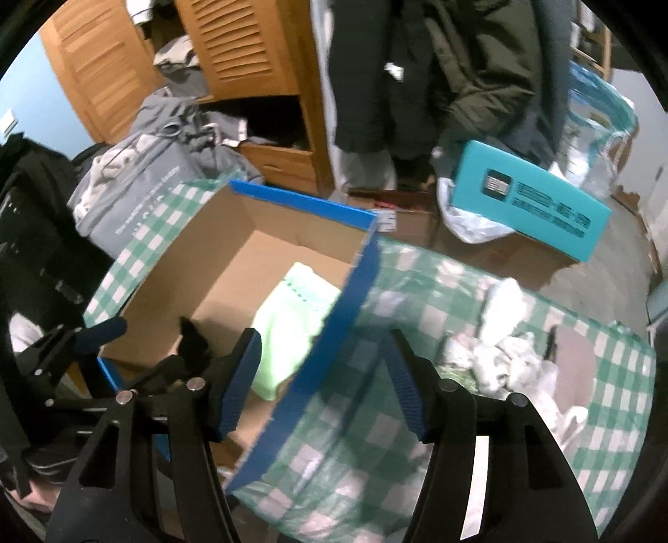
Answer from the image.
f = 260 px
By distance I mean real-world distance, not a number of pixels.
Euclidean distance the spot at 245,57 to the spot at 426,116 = 53 cm.
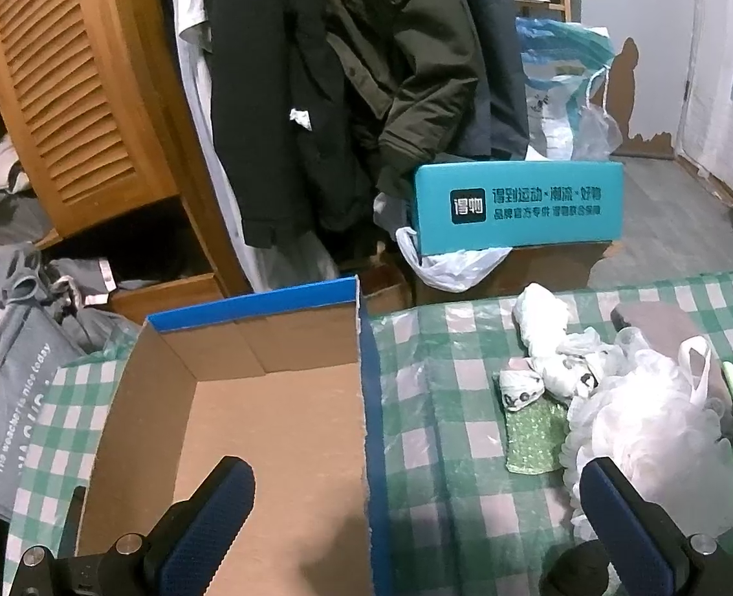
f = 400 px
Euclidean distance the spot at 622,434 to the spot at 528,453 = 11 cm.
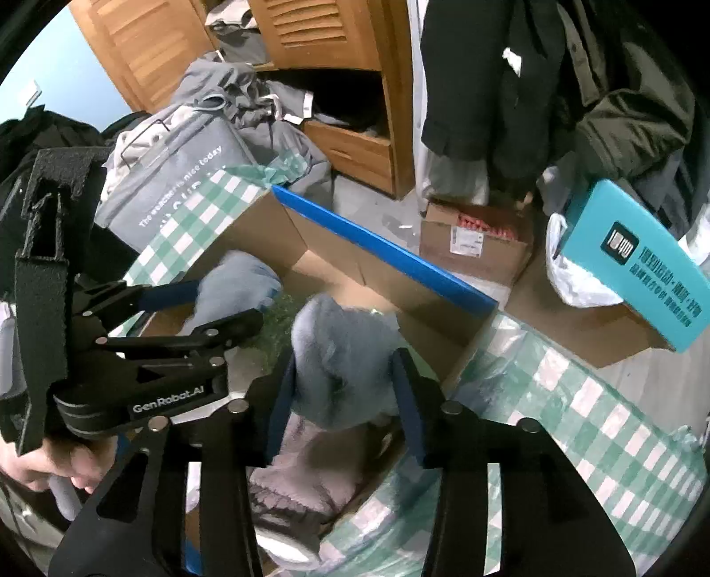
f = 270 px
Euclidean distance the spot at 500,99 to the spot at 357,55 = 33 cm.
